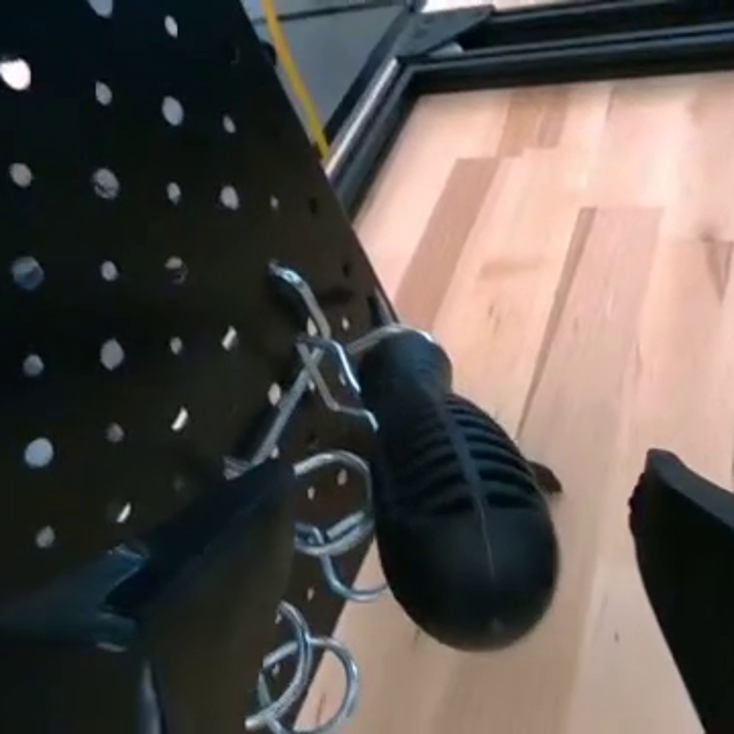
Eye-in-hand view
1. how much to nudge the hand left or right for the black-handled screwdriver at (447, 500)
Left: 0.5 cm
